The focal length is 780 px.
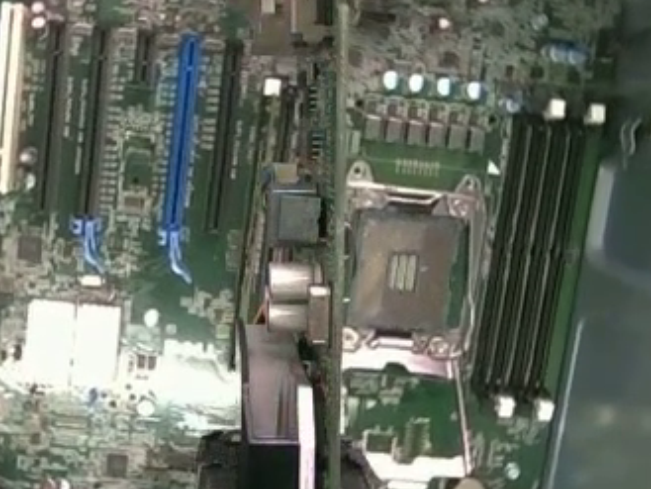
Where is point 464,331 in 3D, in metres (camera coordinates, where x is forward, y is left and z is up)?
(0.402, -0.068, -0.043)

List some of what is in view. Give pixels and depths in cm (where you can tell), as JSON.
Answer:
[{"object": "motherboard", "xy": [101, 236], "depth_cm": 36.5}, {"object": "gpu", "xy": [278, 430]}]

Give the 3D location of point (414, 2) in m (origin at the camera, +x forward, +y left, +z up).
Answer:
(0.374, -0.042, 0.115)

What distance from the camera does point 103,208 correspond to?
36.3 cm

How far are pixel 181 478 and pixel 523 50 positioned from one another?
0.271m

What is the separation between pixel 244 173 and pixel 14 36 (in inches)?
4.78

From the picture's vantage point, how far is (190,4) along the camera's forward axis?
0.357 metres

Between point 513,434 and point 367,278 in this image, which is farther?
point 513,434

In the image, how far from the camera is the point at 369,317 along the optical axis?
39.3 centimetres

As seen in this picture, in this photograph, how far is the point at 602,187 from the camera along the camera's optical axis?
40.1 cm

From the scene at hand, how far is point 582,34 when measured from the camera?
1.281 feet

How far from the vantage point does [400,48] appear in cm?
37.6

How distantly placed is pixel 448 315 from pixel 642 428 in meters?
0.099

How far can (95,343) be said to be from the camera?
0.369m

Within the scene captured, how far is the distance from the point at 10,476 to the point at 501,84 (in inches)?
12.22

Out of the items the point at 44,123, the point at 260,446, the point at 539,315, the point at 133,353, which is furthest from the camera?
the point at 539,315

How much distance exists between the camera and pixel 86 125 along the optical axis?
0.348 m

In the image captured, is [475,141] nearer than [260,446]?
No
